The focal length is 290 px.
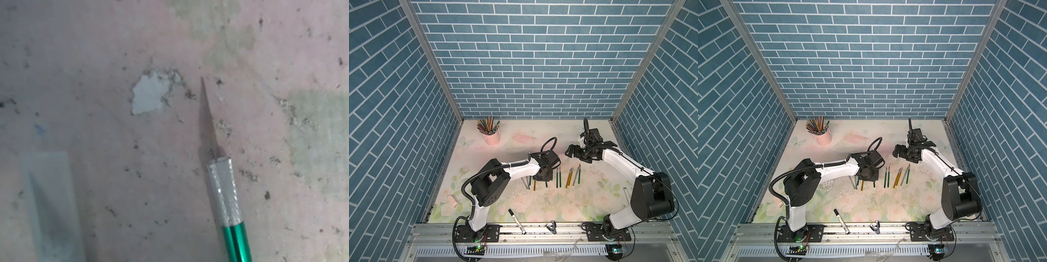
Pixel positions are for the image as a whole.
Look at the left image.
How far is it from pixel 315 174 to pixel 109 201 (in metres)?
0.067

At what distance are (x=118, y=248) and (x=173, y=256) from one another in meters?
0.017

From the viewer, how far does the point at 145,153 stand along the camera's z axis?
9.3cm

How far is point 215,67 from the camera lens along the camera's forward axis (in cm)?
9.0

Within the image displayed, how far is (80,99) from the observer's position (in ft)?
0.309

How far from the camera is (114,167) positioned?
94mm

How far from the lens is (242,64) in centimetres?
8.9

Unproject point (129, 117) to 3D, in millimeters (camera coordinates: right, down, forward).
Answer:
(-12, -3, 93)

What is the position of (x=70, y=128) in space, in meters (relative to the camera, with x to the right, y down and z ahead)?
(-0.028, 0.000, 0.095)

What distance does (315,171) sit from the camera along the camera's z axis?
0.088 meters

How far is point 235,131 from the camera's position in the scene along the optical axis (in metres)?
0.090

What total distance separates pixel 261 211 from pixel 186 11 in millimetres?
61

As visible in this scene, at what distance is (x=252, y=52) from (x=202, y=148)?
0.102ft

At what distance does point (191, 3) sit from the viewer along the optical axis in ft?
0.296
